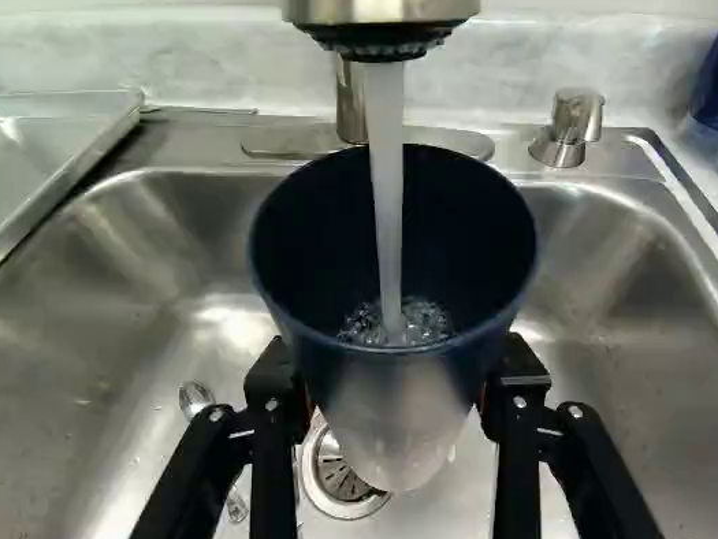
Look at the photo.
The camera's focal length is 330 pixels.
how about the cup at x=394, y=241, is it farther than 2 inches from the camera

yep

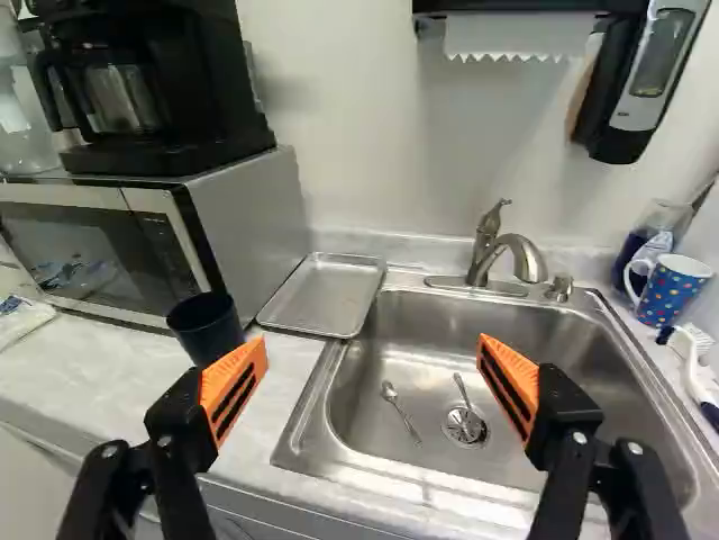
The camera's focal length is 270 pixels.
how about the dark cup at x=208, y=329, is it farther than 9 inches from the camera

yep

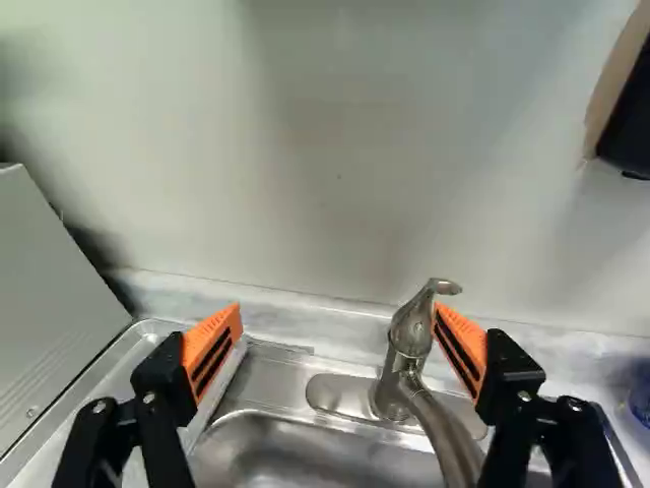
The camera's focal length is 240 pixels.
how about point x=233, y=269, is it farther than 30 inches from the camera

nope

